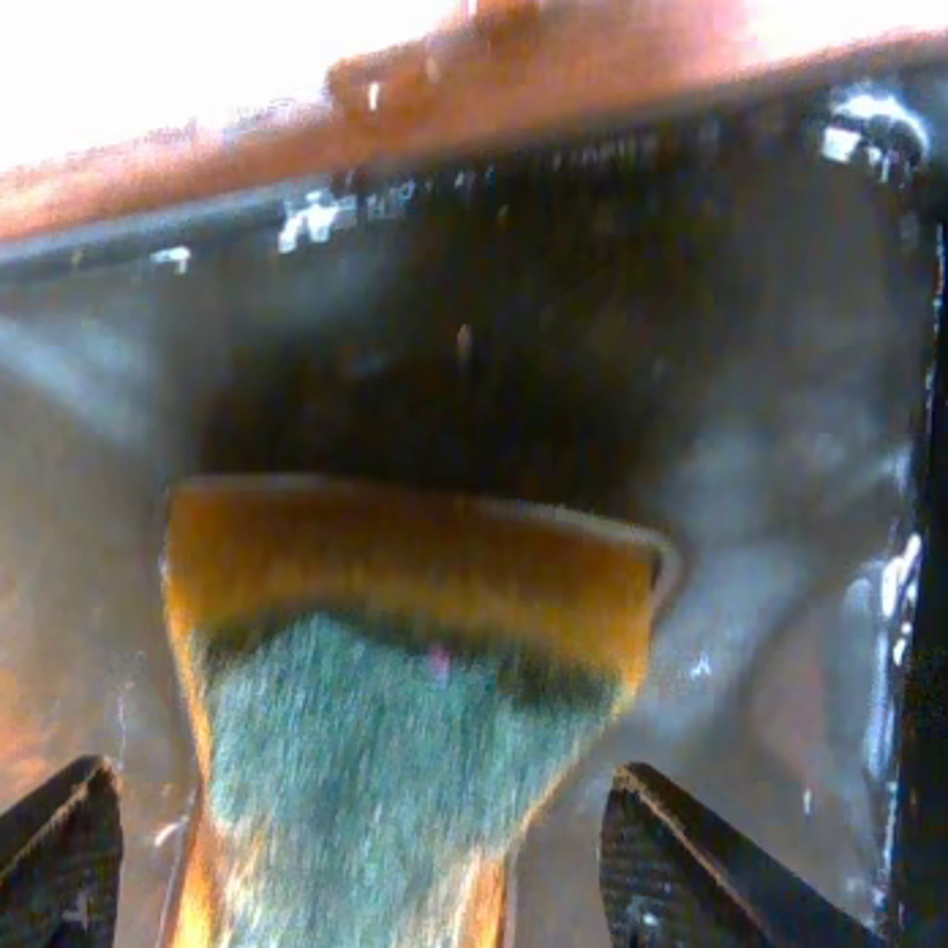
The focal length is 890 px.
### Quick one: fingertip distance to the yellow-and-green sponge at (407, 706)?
Approximately 0.6 inches.

